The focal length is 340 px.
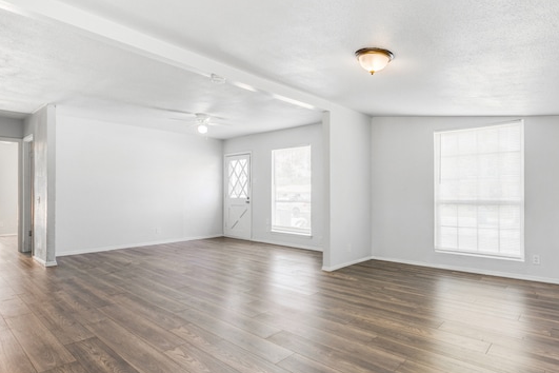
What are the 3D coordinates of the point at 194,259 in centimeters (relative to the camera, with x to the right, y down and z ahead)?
(-146, 126, 602)

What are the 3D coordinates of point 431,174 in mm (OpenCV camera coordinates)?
(2425, -193, 5303)

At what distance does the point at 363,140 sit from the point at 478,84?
2.45 metres

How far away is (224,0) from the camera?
2301 millimetres

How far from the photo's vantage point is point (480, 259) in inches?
189

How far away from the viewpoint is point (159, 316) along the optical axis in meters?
3.36

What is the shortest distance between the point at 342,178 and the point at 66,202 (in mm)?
5081

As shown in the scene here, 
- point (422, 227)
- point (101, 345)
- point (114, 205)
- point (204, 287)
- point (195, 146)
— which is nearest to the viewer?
point (101, 345)

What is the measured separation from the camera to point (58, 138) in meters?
6.49

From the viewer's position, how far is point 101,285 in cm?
449

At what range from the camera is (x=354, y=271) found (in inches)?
198

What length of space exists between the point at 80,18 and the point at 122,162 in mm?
5073

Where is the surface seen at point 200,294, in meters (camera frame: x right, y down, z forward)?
(-0.91, 1.25, 4.04)

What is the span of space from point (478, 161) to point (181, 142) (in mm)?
6302

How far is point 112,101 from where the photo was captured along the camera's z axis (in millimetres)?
5289

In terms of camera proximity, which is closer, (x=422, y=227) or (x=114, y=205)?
(x=422, y=227)

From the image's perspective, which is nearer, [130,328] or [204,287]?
[130,328]

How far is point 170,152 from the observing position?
805cm

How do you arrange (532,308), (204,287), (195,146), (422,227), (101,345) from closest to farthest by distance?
1. (101,345)
2. (532,308)
3. (204,287)
4. (422,227)
5. (195,146)

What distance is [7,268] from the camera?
5516mm

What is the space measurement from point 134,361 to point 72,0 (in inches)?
101

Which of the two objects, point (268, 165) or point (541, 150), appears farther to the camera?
point (268, 165)

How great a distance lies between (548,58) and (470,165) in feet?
8.65
